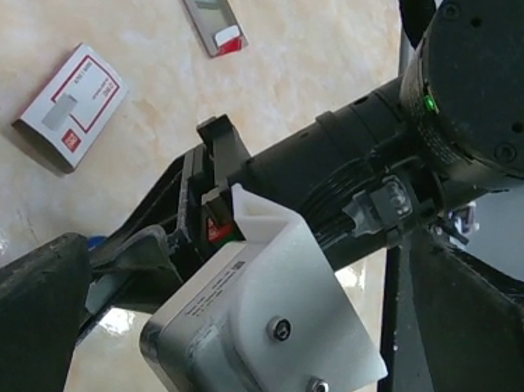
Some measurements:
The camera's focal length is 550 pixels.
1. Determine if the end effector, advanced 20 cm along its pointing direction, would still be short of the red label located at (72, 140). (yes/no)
No
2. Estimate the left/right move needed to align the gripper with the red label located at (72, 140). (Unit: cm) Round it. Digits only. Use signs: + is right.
-9
